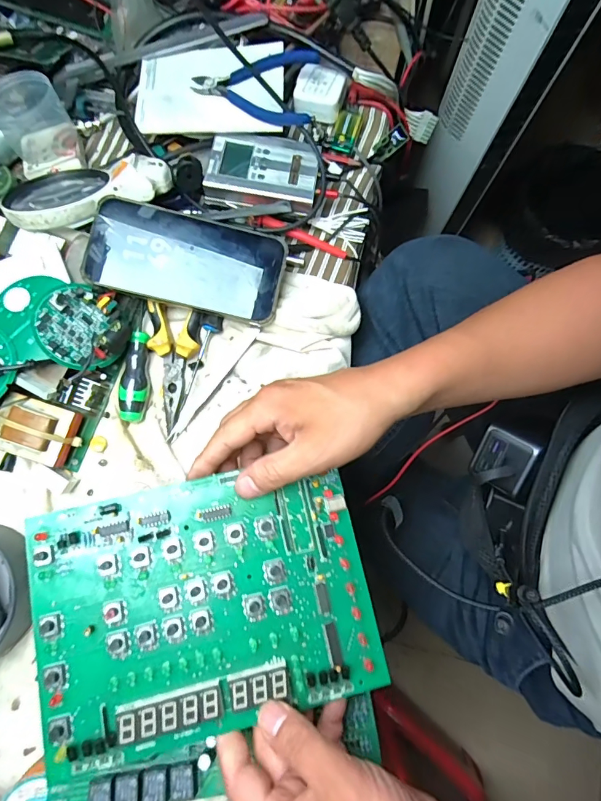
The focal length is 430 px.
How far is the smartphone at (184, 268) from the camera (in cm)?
36.6
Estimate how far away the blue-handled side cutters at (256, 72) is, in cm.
40.4
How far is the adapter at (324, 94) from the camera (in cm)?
43.3
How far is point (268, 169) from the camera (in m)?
0.400
